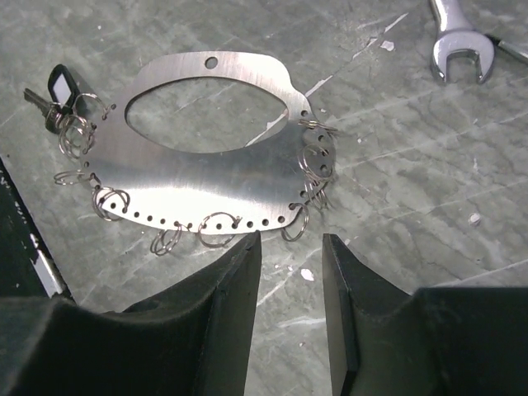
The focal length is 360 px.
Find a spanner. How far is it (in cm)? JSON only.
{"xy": [460, 40], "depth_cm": 19.9}
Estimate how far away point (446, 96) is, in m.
0.20
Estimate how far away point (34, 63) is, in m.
0.27
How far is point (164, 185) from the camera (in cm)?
22.9
